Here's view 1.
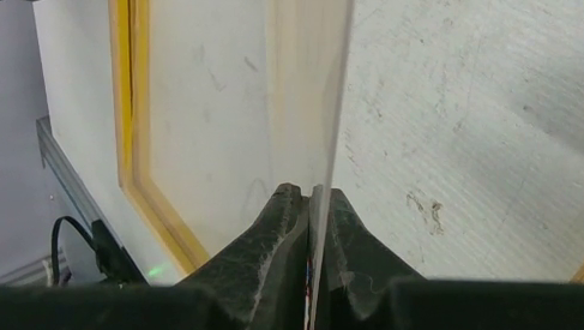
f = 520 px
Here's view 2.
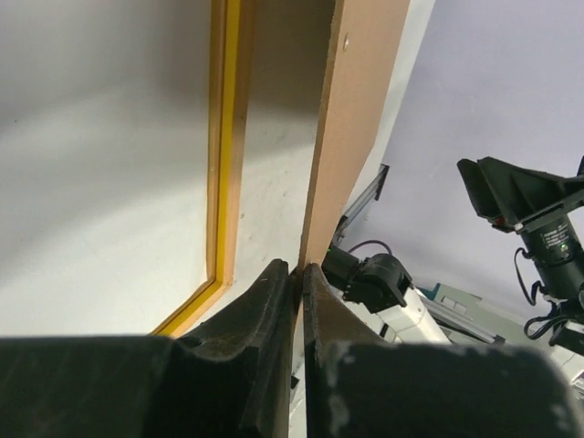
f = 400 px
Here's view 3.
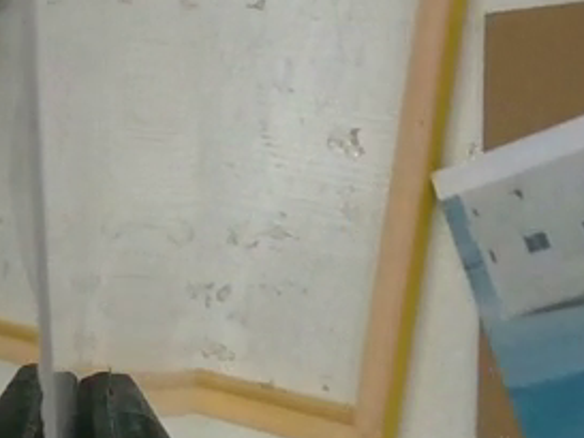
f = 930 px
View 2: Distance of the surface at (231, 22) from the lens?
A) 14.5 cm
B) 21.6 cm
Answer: B)
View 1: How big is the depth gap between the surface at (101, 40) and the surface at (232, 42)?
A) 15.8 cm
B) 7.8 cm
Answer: A)
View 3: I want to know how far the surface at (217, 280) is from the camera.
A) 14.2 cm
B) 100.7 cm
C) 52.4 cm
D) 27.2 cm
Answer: C)
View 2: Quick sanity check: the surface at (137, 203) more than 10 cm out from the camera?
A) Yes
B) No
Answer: A)
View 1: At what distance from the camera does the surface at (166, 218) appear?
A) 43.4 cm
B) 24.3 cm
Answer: A)
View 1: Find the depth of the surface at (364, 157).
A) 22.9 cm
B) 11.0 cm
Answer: A)
